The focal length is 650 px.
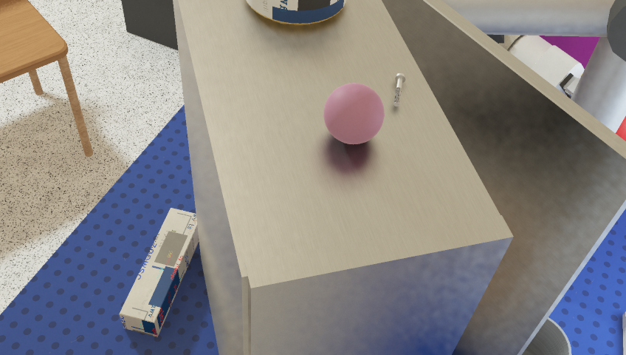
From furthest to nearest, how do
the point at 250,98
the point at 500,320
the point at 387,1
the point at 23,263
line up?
the point at 23,263 → the point at 500,320 → the point at 387,1 → the point at 250,98

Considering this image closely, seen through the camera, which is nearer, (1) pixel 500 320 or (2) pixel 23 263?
(1) pixel 500 320

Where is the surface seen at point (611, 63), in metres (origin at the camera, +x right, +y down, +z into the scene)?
(0.314, -0.119, 0.688)

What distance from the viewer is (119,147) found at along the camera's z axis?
90.05 inches

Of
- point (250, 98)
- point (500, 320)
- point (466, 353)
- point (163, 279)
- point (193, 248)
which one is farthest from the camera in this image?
point (193, 248)

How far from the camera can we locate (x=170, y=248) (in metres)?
0.888

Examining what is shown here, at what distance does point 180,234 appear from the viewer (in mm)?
904

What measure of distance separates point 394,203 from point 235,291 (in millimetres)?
116

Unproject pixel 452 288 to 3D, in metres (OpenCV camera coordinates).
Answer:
(0.091, 0.072, 0.429)

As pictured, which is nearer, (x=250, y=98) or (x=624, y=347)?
(x=250, y=98)

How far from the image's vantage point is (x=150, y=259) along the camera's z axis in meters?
0.874

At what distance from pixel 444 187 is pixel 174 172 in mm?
677

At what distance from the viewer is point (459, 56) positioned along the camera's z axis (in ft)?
1.787

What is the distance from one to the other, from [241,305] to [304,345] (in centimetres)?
6.3

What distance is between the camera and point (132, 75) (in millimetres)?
2531

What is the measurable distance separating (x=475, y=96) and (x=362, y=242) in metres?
0.221

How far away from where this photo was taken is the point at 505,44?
95.3 centimetres

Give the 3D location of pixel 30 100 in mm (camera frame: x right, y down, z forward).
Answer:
(-1036, -280, 2403)

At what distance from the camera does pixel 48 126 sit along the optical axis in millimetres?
2329

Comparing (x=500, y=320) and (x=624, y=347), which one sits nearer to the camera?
(x=500, y=320)

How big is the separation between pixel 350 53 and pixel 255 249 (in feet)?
0.630

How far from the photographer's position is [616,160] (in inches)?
17.94

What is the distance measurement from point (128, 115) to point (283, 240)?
212.6 cm
